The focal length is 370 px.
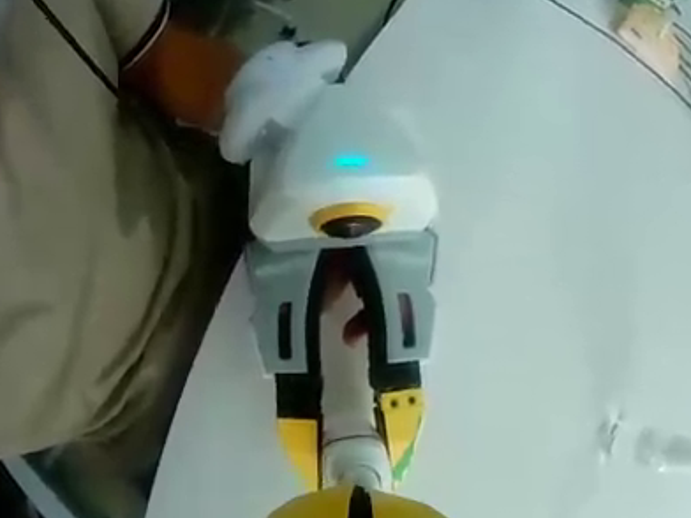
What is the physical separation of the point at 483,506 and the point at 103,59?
439 mm

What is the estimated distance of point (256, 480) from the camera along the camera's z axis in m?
0.202

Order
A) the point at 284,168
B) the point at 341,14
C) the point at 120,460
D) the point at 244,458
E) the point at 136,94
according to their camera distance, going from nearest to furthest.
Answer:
the point at 284,168, the point at 244,458, the point at 120,460, the point at 136,94, the point at 341,14

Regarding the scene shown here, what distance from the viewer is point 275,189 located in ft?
0.399

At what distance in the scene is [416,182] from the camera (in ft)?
0.398

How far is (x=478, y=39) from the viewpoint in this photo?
1.033 feet

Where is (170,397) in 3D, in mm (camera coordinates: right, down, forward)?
(-136, 100, 250)

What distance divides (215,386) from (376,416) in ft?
0.351

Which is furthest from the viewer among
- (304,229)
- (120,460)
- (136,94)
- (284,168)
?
(136,94)

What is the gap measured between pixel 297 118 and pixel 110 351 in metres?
0.214

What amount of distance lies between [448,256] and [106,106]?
11.04 inches

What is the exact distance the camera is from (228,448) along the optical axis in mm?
207

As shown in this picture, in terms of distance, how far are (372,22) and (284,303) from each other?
138.0 centimetres

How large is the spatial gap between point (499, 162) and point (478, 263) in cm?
8.9

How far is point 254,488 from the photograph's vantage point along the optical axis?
200mm

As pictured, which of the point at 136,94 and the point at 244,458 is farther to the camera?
the point at 136,94

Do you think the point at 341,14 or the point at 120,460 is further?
the point at 341,14

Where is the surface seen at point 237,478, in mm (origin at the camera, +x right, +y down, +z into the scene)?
(-72, 136, 202)

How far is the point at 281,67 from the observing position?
0.407 feet

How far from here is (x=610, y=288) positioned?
0.253 m

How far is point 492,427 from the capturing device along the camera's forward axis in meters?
0.218

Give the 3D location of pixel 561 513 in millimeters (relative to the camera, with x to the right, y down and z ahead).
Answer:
(162, 187, 199)

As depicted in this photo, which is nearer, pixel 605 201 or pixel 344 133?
pixel 344 133
